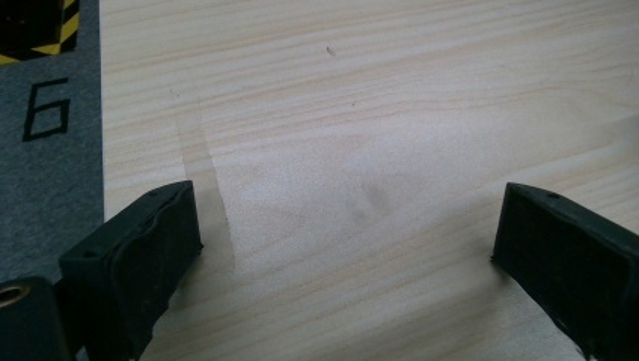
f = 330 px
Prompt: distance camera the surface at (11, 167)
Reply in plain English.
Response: 836mm or so.

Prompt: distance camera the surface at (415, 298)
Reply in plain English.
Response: 92mm or so.

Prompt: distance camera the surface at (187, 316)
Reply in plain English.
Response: 90mm or so.

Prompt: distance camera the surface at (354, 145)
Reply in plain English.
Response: 115mm or so.

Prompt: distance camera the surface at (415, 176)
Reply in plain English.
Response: 110mm or so.

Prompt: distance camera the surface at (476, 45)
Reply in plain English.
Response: 138mm or so.

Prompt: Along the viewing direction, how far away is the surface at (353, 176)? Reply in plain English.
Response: It's about 110mm away.

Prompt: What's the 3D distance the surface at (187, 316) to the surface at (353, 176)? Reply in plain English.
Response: Around 65mm, point to point.

